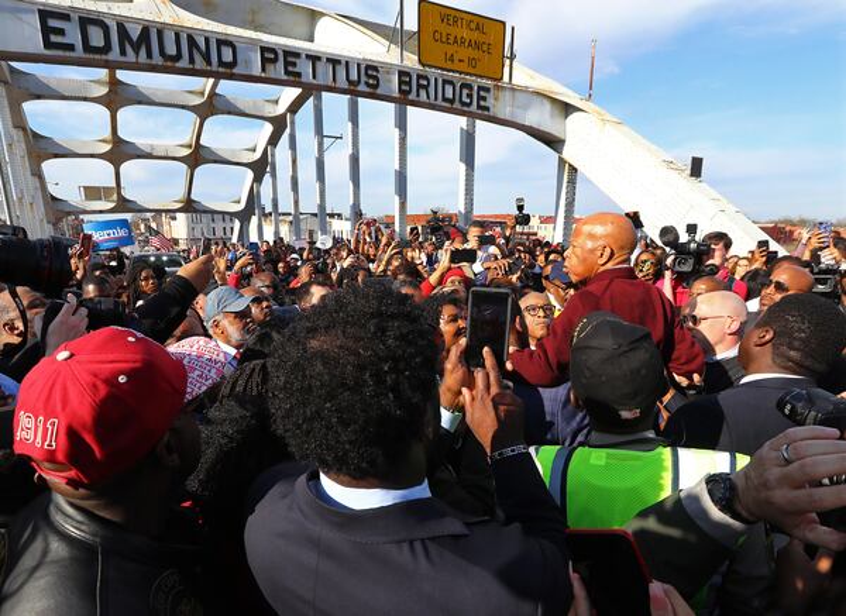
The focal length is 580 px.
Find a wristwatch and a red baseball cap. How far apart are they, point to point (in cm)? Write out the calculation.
Wristwatch: at (725, 496), depth ≈ 59.8 cm
Red baseball cap: at (97, 405), depth ≈ 59.5 cm
Gap across the image ≈ 65.1 cm
Depth gap = 59.8 − 59.5 = 0.3 cm
Total distance = √(gap across the image² + depth gap²) = √(65.1² + 0.3²) = 65.1 cm
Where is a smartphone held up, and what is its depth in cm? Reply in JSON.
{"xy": [488, 324], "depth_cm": 103.3}
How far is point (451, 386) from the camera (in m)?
0.885
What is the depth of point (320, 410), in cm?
59.2
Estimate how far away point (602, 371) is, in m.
0.806
